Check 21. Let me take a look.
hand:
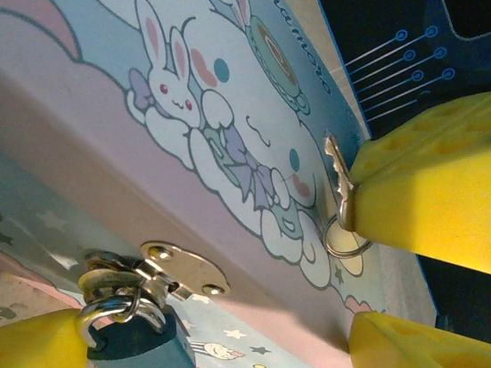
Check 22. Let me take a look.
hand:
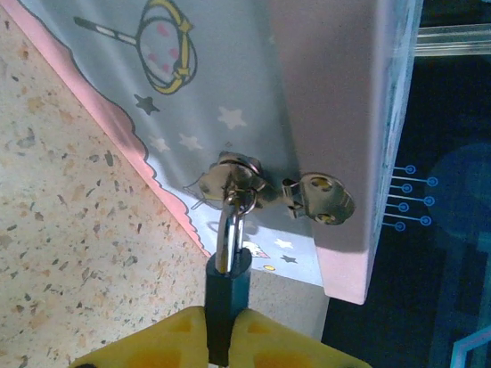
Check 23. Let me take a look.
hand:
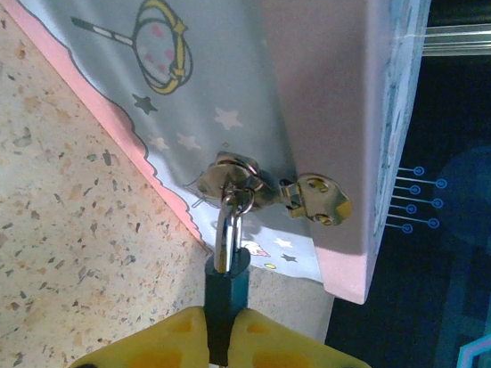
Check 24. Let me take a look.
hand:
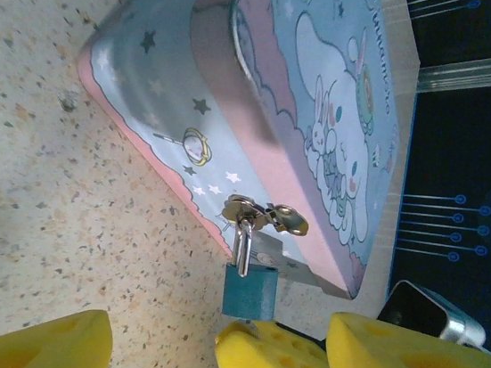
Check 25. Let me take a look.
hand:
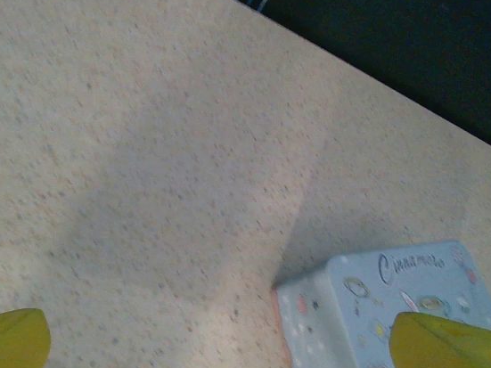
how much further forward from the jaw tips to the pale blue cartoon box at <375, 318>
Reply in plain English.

Along where the gripper points, the separation between its tips and the pale blue cartoon box at <375, 318> is 10.7 centimetres.

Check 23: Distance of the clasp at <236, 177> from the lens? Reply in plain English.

The depth at the clasp at <236, 177> is 8.8 centimetres.

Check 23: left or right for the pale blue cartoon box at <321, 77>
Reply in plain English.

Horizontally, the pale blue cartoon box at <321, 77> is offset from the gripper to the right.

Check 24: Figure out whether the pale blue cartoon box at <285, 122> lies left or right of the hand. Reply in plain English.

To center on the pale blue cartoon box at <285, 122>, the arm must translate right.

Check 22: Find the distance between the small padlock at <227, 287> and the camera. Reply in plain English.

From the lens, the small padlock at <227, 287> is about 8.3 centimetres away.

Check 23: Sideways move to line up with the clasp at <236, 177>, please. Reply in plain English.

The left/right gap between the gripper fingers and the clasp at <236, 177> measures 0.4 centimetres right.

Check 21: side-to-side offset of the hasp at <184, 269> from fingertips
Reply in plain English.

With respect to the gripper tips, the lateral displacement of the hasp at <184, 269> is 0.7 centimetres left.

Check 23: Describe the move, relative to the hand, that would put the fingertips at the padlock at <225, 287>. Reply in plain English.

Your fingertips get to the padlock at <225, 287> if you move the hand 0.1 centimetres right, 1.7 centimetres up and 0.3 centimetres back.

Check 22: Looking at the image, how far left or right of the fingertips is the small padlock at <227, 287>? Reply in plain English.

The arm's lateral step to align the jaws with the small padlock at <227, 287> is 0.2 centimetres right.

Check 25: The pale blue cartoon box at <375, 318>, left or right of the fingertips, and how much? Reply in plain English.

With respect to the gripper tips, the lateral displacement of the pale blue cartoon box at <375, 318> is 10.7 centimetres right.

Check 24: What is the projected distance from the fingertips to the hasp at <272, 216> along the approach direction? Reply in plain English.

Projected onto the approach axis, the distance from the fingertips to the hasp at <272, 216> comes to 5.8 centimetres.

